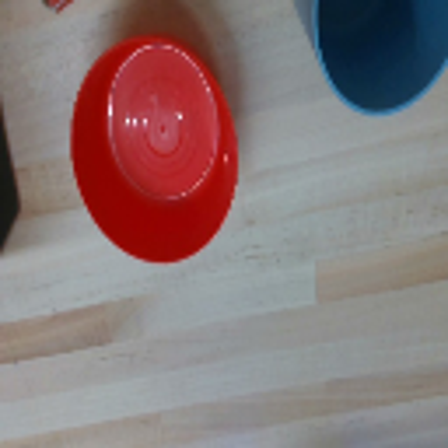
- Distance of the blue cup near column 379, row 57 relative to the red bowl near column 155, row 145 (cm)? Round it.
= 17
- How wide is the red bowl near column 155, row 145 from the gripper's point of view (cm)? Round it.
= 12
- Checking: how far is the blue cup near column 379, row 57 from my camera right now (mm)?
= 271
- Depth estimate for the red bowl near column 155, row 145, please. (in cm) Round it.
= 34
